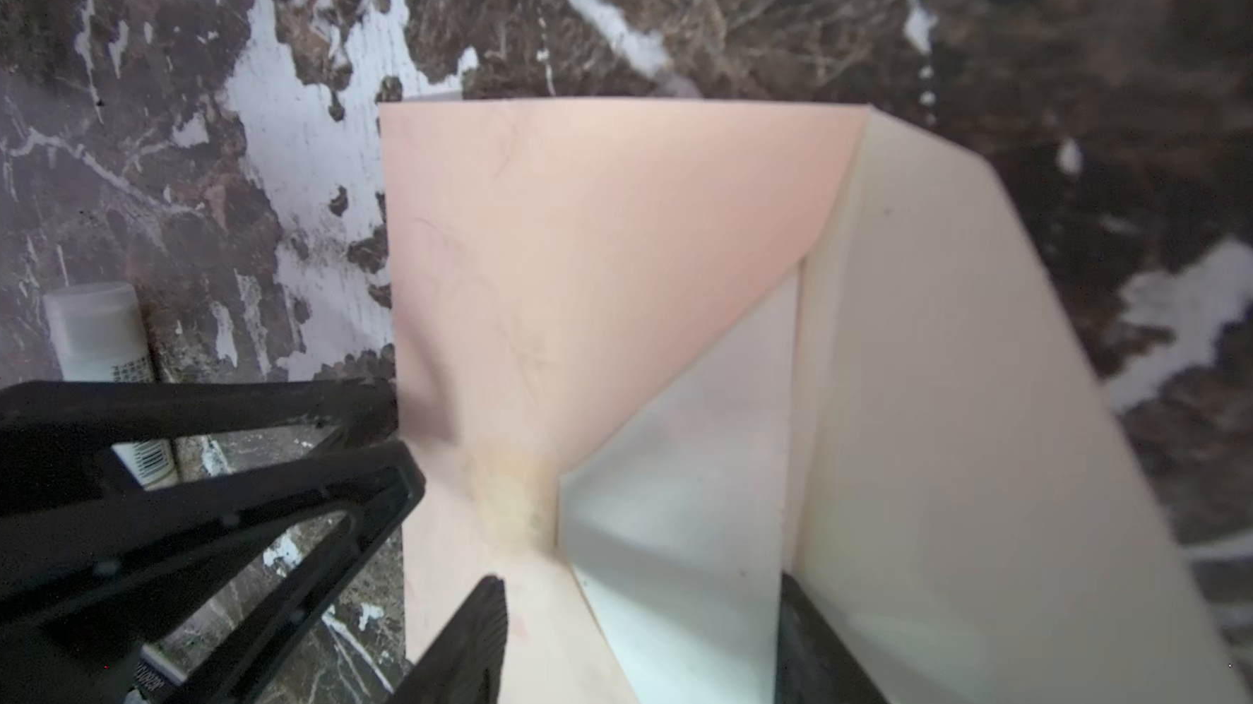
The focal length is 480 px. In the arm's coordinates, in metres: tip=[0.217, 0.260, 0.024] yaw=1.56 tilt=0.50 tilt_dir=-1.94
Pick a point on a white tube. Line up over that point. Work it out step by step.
White tube: at (91, 313)
Going straight down, the gripper lands at: (640, 539)
Offset right in the image ~ -0.238 m
Offset up in the image ~ 0.013 m
Image right, in the arm's axes = (cos(yaw), sin(yaw)) = (cos(1.56), sin(1.56)) = (0.011, 1.000)
Image up, in the arm's axes = (-sin(yaw), cos(yaw)) = (-1.000, 0.011)
Move = offset right * image right + offset up * image up = -0.238 * (0.011, 1.000) + 0.013 * (-1.000, 0.011) = (-0.016, -0.238) m
Target = tip + move = (0.217, 0.260) + (-0.016, -0.238) = (0.201, 0.022) m
Distance to move = sqrt((-0.016)**2 + (-0.238)**2) = 0.239 m
Already lined up (within 0.02 m)? 0.239 >= 0.02, so no
